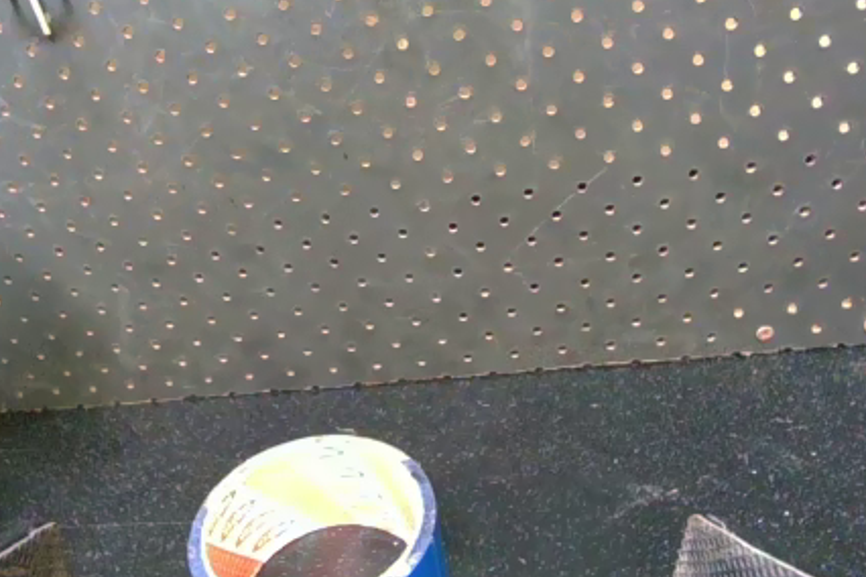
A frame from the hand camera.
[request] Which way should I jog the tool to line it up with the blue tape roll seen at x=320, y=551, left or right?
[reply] The answer is left.
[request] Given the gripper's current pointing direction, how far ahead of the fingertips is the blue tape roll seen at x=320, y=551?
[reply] 137 millimetres forward.
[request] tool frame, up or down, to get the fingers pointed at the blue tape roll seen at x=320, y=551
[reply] You'd move down.
